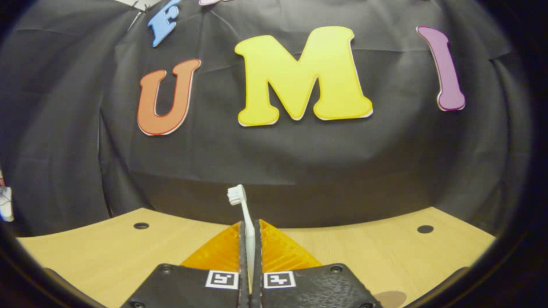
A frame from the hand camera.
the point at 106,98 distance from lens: 61.1cm
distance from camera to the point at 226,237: 11.6cm
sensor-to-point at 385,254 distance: 31.9cm
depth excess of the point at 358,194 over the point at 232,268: 39.4cm
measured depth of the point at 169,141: 57.7cm
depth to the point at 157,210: 65.3cm
